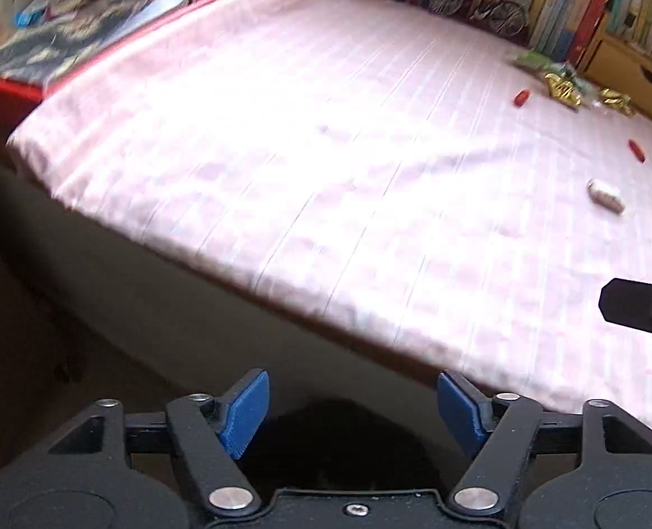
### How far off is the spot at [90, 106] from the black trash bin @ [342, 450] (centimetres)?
45.6

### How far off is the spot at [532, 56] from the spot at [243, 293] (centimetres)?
52.2

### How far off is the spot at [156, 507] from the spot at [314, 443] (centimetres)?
44.6

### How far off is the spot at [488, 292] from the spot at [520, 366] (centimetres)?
5.4

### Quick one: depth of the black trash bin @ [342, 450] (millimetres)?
480

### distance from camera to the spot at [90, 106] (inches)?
11.0

